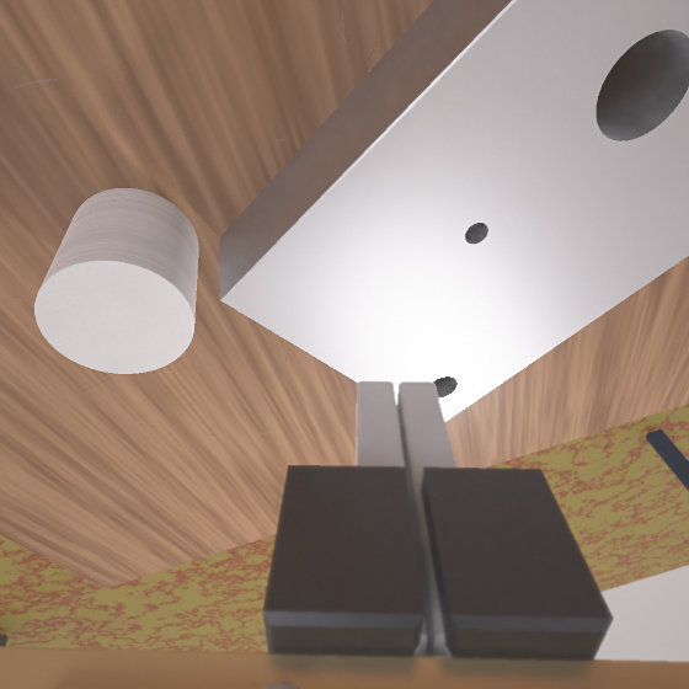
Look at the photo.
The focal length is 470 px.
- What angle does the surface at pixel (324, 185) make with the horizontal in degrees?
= 89
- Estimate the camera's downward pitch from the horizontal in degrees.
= 46
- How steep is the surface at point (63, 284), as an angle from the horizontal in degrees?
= 0
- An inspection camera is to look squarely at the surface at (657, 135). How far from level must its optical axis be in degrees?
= 89
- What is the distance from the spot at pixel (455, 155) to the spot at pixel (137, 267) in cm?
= 9
